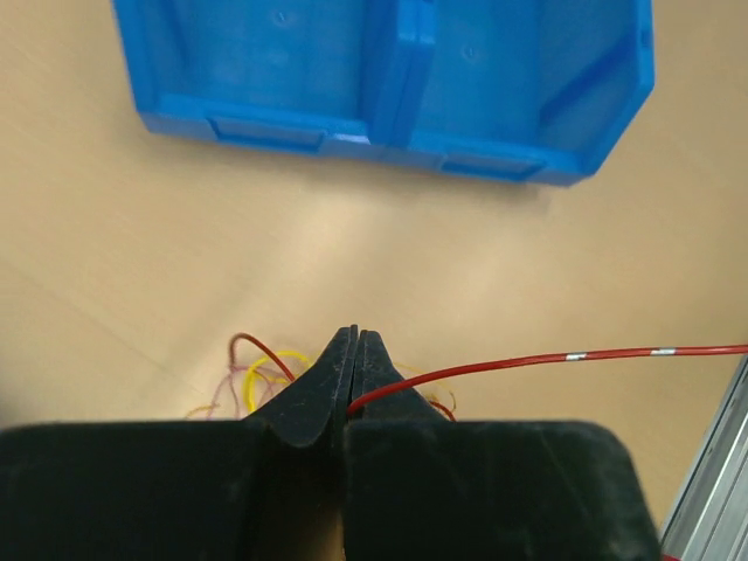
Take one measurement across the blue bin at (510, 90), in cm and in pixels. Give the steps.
Actual size ≈ 30.1 cm
Edges: (133, 92), (649, 92)
Apparent size = 649 − 133 = 516 px
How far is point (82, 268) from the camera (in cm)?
29.8
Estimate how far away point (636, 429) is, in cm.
37.4
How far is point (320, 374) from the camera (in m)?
0.102
